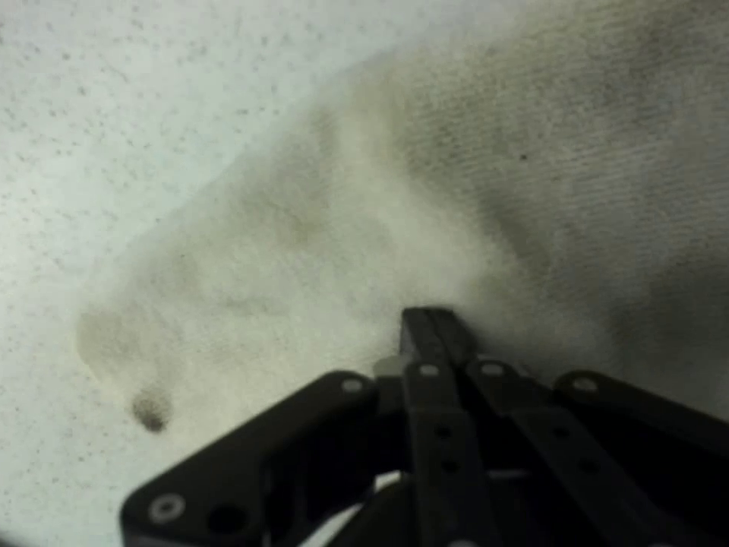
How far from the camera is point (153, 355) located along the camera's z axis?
7.66 inches

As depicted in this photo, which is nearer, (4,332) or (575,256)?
(575,256)

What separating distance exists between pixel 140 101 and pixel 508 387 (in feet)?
0.419

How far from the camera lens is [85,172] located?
17.2 cm

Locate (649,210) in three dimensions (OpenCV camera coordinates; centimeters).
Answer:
(7.4, -1.6, 15.2)

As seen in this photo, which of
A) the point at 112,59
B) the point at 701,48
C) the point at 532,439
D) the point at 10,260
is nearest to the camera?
the point at 532,439

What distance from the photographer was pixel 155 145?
0.164 m

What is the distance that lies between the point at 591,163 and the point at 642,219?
21 millimetres

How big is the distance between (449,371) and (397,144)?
62 millimetres

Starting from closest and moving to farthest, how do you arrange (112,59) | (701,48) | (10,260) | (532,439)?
(532,439) < (701,48) < (112,59) < (10,260)

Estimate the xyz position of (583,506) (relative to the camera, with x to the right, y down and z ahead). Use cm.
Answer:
(3.1, 3.3, 8.2)

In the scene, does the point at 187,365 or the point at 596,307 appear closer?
the point at 596,307

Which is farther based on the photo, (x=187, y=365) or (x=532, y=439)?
(x=187, y=365)

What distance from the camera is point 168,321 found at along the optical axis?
18.7 cm

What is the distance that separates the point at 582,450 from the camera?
0.096 m

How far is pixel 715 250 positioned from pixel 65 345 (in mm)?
214

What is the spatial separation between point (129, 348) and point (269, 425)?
0.113 metres

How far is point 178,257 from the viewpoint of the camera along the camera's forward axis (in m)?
0.178

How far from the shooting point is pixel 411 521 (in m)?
0.085

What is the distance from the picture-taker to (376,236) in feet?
0.534

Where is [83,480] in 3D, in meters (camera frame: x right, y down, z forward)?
(-0.124, 0.091, 0.236)

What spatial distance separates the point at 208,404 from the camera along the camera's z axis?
200mm

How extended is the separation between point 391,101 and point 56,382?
0.171 m
